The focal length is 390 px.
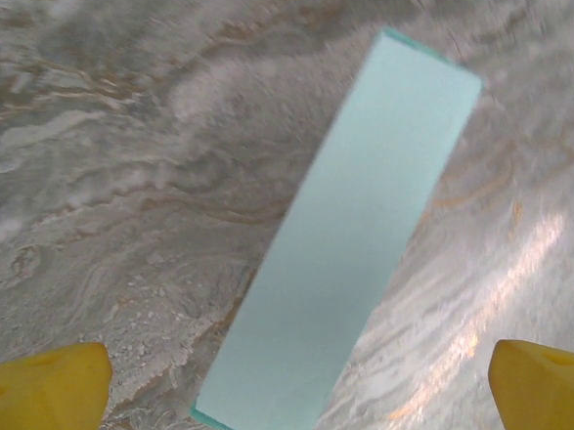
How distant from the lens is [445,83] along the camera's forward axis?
0.132 metres

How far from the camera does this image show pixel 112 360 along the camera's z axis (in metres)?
0.239

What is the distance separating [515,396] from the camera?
0.268 ft

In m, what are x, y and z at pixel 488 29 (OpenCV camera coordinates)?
(0.124, -0.114, 0.234)

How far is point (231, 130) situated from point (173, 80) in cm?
4.9

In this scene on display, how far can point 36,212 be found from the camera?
9.64 inches

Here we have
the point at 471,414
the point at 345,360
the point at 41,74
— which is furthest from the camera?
the point at 41,74

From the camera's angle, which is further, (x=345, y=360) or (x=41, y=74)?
(x=41, y=74)

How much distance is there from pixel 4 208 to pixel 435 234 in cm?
27.2

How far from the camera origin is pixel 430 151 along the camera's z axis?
5.17 inches

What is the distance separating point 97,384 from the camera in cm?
8.9

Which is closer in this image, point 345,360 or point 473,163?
point 345,360

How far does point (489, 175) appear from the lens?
0.758ft

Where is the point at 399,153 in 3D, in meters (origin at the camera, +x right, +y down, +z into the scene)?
(0.039, -0.021, 0.132)

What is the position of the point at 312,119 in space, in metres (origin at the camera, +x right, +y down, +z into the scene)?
(0.016, -0.059, 0.238)

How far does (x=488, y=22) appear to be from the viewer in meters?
0.234

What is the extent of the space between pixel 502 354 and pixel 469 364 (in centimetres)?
16.3

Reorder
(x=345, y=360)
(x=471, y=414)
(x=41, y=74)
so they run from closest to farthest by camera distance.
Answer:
(x=345, y=360) < (x=471, y=414) < (x=41, y=74)

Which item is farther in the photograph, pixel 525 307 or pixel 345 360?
pixel 525 307

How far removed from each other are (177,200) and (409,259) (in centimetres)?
14.7

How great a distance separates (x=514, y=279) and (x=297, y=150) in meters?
0.154

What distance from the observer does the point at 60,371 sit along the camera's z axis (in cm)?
7.6
